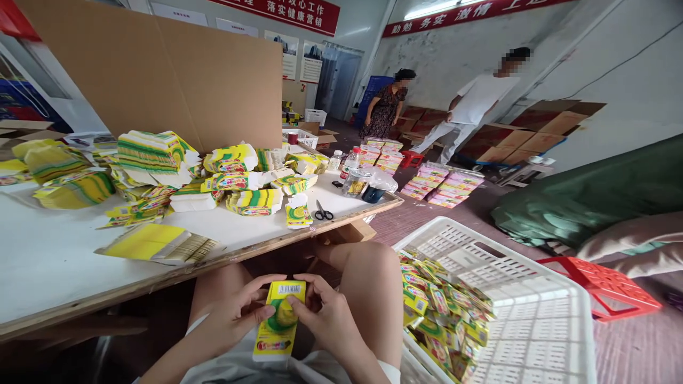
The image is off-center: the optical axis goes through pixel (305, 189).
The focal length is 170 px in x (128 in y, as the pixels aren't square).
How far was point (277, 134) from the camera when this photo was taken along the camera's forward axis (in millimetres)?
767

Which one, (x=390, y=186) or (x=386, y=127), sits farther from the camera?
(x=386, y=127)

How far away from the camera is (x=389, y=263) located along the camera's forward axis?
34.5 centimetres

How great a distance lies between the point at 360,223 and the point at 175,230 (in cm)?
55.0

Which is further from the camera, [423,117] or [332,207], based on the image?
[423,117]

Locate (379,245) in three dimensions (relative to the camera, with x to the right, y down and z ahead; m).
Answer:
(0.172, 0.173, 0.385)

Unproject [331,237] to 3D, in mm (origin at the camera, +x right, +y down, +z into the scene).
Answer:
(113, 275, 720)

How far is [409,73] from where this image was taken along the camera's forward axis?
1.896 metres

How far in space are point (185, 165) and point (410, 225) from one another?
5.694 ft

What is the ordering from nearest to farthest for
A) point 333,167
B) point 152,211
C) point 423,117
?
point 152,211, point 333,167, point 423,117

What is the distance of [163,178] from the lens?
49.0cm

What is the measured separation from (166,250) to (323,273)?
2.599 feet

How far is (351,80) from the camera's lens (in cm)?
512.0

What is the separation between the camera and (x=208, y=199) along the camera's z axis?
52.5cm

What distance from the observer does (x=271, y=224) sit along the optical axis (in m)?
0.532

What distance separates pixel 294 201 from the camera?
616 mm

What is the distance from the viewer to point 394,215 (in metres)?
1.600

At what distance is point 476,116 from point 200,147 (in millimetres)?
3208

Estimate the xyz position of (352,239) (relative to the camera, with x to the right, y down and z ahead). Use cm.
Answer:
(17.5, 24.3, 61.0)

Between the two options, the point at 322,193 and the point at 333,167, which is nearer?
the point at 322,193

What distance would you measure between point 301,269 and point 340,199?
66.4cm

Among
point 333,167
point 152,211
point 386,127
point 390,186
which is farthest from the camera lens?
point 386,127

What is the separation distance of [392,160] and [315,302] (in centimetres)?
195.3
